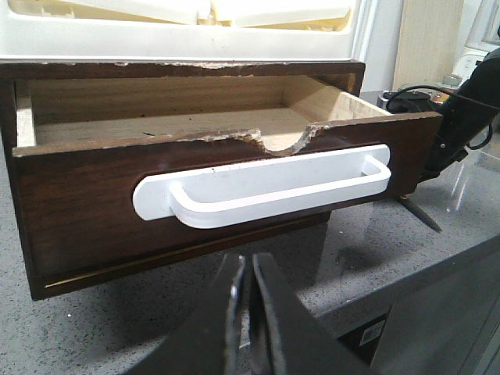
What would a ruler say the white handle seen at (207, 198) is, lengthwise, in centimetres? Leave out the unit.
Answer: 18.1
